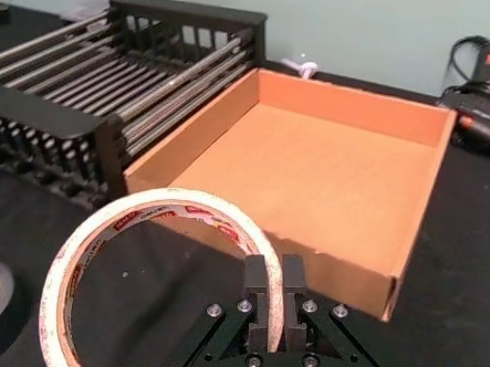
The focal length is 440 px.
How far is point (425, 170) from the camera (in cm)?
36.5
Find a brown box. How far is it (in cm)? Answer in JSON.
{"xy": [330, 165], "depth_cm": 37.7}
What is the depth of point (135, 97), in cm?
48.5
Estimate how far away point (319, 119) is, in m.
0.440
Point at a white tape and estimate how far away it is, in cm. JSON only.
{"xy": [141, 207], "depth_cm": 18.9}
